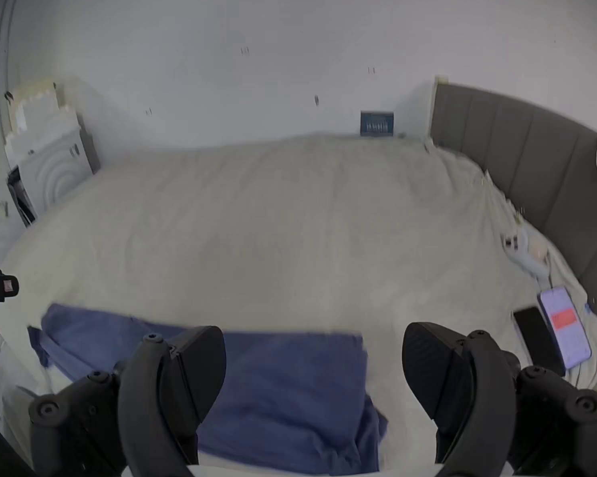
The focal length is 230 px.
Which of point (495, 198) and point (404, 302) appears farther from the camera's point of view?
point (495, 198)

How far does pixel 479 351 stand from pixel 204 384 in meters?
0.109

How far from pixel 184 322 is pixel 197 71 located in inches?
46.61

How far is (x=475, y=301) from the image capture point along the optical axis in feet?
0.958

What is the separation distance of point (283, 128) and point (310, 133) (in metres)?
0.145

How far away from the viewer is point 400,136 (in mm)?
991

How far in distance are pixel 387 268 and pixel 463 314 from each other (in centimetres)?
15.5

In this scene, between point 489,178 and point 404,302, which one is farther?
point 489,178

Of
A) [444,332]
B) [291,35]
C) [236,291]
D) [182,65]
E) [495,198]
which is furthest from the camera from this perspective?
[182,65]

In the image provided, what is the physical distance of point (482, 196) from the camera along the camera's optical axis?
47.6 cm

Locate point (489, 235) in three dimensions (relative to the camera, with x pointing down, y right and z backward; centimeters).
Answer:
(0.1, 41.5, -38.1)

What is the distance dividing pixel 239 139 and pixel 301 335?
1.119 meters

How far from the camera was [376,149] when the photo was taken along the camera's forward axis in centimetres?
80.7

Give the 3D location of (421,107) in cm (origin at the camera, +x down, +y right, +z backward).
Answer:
(-68.0, 63.4, -93.9)

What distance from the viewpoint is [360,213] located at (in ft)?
1.625

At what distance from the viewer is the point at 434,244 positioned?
0.396 m

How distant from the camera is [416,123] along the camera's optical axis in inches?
39.29

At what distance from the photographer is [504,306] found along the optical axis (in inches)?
10.55

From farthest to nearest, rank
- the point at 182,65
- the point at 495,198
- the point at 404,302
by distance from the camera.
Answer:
the point at 182,65 → the point at 495,198 → the point at 404,302

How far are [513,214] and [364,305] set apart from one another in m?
0.460

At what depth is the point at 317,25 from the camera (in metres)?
0.737

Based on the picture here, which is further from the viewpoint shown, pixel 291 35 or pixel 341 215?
pixel 291 35

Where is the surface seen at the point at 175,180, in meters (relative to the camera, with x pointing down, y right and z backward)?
(-0.206, -0.457, -0.747)
